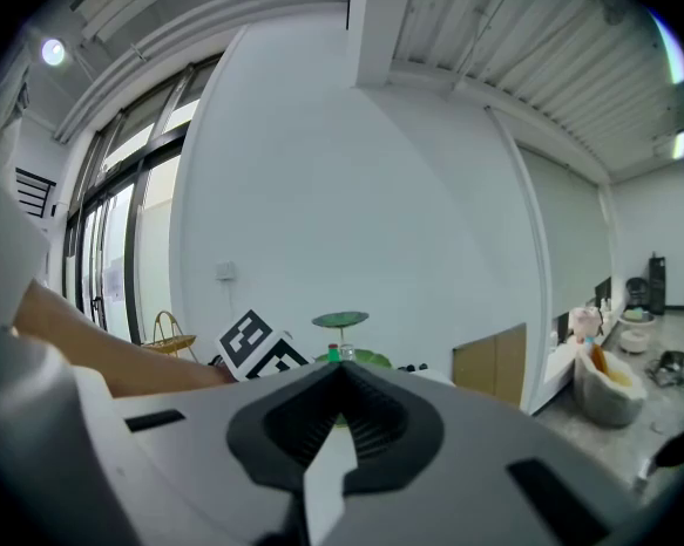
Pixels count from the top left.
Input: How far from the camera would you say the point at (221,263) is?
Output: 0.761 meters
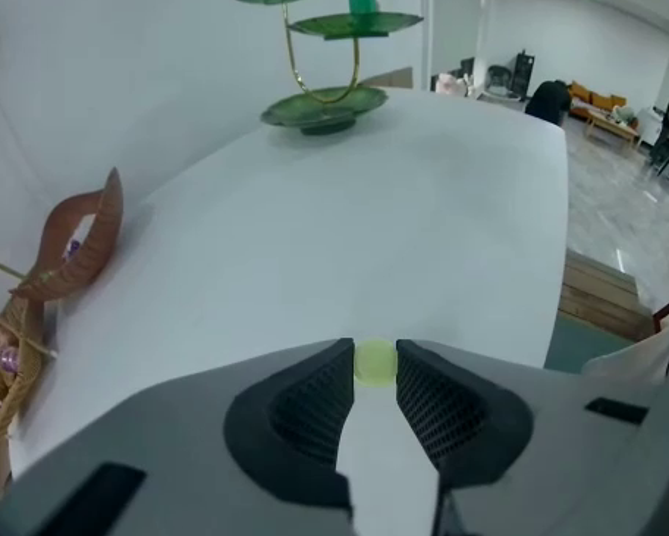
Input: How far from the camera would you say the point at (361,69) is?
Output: 0.751 meters
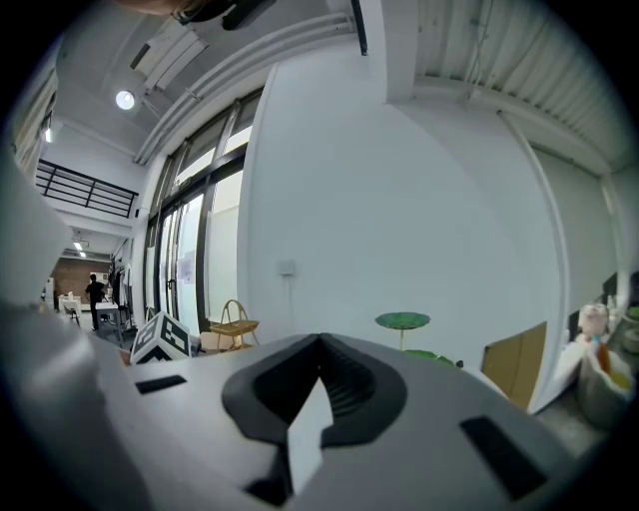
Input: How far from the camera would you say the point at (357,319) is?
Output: 0.705 meters
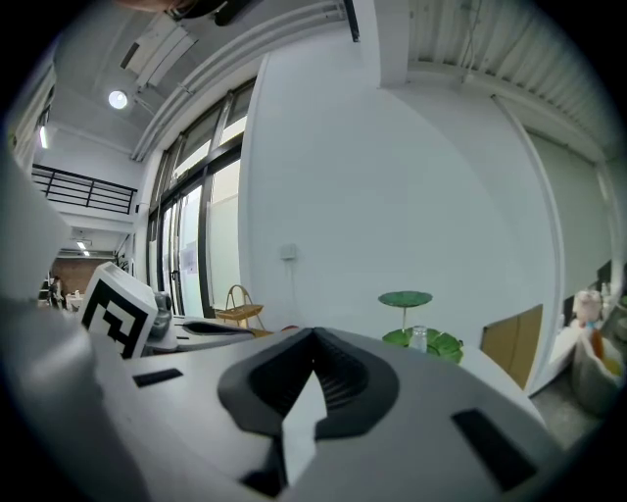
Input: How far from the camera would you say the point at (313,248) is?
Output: 0.796 meters
